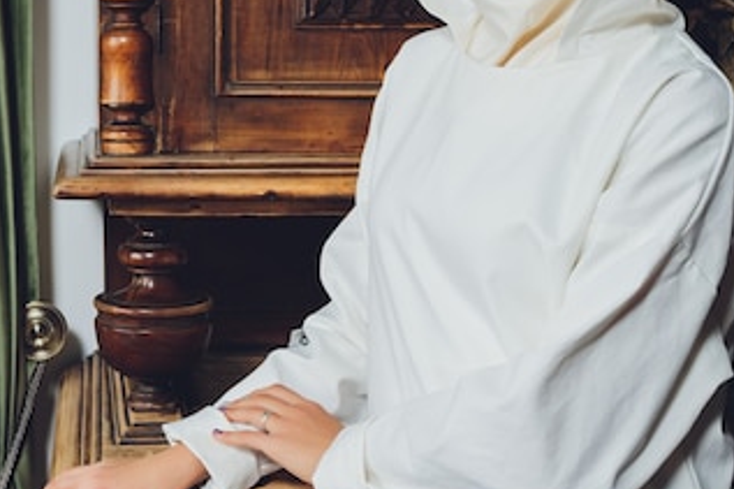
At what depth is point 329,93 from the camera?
5.80ft

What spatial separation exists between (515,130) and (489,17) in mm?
126

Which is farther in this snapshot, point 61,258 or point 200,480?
point 61,258

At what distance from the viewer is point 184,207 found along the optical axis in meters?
1.72

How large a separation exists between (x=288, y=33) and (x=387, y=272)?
0.39 meters

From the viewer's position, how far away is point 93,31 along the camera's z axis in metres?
2.20

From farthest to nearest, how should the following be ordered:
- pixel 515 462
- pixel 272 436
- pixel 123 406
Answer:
1. pixel 123 406
2. pixel 272 436
3. pixel 515 462

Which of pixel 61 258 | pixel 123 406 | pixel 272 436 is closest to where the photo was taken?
pixel 272 436

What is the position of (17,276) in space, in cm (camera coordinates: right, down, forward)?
(-49, 5, 216)

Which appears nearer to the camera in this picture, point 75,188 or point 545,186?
point 545,186

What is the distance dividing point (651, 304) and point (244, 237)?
3.21 feet

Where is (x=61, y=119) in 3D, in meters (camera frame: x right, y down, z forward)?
(-0.44, -0.18, 2.21)

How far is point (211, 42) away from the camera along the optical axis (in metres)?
1.74

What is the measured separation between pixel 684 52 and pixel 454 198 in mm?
239

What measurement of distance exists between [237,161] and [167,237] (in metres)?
0.14

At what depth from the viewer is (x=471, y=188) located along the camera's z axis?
143 cm

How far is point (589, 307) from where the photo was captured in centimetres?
131

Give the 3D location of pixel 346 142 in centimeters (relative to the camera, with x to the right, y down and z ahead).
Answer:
(-2, -12, 178)

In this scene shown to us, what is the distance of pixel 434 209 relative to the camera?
1.44 m

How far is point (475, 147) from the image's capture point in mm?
1448

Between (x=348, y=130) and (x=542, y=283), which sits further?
(x=348, y=130)

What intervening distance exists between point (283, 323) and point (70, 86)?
0.45m

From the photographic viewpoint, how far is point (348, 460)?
1425 millimetres
